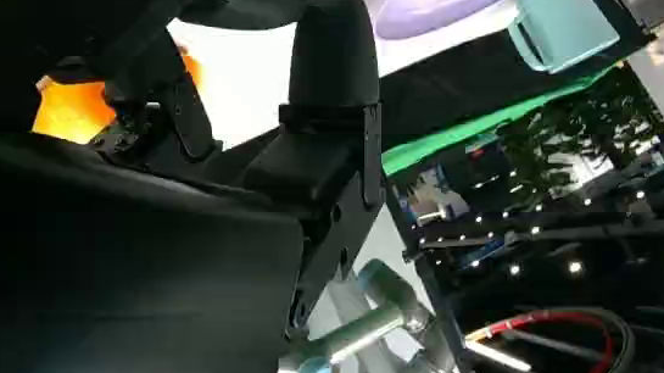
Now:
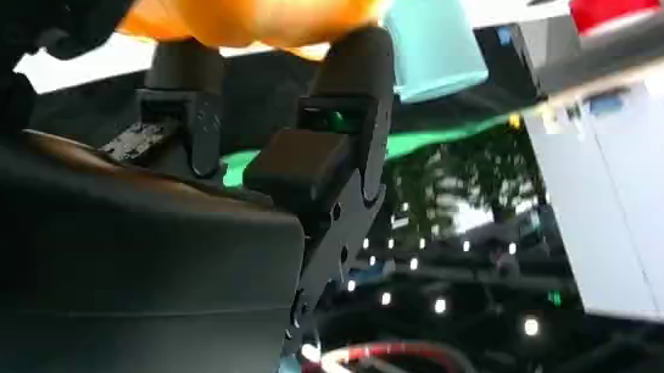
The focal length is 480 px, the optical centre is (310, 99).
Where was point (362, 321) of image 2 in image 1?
[496, 295]
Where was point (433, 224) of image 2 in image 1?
[549, 185]
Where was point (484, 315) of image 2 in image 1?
[626, 269]
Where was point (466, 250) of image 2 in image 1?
[588, 205]
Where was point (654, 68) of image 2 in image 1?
out of view
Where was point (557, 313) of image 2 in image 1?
out of view
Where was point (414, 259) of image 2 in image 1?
[534, 224]
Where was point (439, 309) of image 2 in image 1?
[574, 271]
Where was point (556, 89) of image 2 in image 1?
[659, 23]
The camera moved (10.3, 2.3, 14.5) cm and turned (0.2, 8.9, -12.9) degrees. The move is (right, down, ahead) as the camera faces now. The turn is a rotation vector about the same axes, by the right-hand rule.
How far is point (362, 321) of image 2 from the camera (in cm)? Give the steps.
In image 1: (496, 295)
Lens distortion: small
With the camera's turn undone = (496, 295) rotated by (-0.2, -8.9, 12.9) degrees = (369, 316)
Shift in x = 369 - 362 = 7 px, too small to triangulate
Depth by eye ~ 515.8 cm
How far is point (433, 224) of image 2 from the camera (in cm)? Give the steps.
In image 1: (549, 185)
Lens distortion: small
With the camera's turn undone = (549, 185) rotated by (-0.2, -8.9, 12.9) degrees = (439, 222)
Shift in x = 439 - 433 = 6 px, too small to triangulate
Depth by eye ~ 403.5 cm
